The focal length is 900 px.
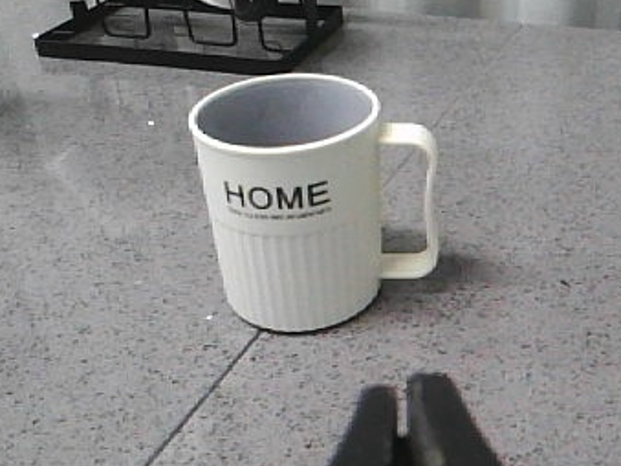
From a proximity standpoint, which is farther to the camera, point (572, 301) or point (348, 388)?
point (572, 301)

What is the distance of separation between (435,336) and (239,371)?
0.09 m

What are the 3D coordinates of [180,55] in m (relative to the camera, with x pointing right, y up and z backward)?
(-0.099, 0.136, -0.701)

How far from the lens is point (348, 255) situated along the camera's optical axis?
15.80 inches

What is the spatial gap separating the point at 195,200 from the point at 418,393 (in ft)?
1.41

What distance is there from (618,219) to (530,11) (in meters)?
0.34

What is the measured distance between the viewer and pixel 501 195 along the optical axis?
50.7 centimetres

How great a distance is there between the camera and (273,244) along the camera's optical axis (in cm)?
38.9

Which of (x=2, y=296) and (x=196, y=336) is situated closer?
(x=196, y=336)

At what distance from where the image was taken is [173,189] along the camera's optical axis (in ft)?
1.78

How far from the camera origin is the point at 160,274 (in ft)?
1.54

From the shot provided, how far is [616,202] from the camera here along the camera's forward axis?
490mm

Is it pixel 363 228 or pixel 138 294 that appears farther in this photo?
pixel 138 294

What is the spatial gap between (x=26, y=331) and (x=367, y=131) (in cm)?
18.9

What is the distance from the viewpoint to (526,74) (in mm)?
648

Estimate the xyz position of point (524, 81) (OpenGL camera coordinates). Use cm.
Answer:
(15.4, 10.9, -63.6)

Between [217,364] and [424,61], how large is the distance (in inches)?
14.08

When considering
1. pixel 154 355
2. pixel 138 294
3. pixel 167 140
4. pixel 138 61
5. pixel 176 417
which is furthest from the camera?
pixel 138 61

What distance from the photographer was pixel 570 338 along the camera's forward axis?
0.40m

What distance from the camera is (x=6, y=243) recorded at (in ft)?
1.66

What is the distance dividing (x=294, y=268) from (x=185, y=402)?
0.233ft

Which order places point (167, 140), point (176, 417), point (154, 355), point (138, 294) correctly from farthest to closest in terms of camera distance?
point (167, 140), point (138, 294), point (154, 355), point (176, 417)

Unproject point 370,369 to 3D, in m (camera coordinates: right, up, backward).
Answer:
(0.026, -0.059, -0.393)
